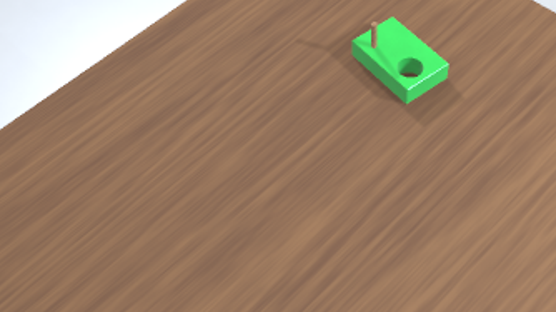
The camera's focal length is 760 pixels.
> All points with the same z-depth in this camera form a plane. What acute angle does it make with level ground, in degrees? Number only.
37
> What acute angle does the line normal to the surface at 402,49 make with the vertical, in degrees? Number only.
1
